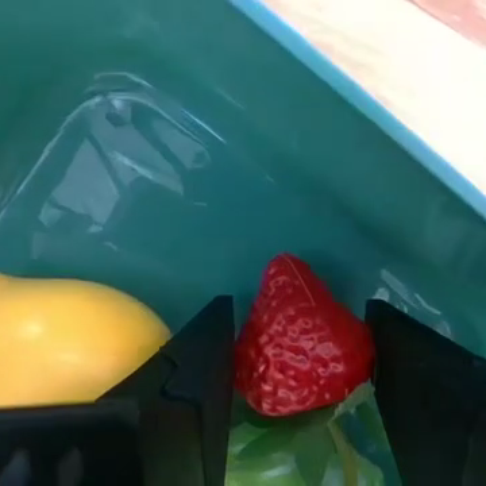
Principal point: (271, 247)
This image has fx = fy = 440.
Question: Roughly where is the yellow lemon relative to the camera, in cm? Use x right, y down, z forward for the axes and give x, y, z.
Answer: (-4.0, 1.7, 8.3)

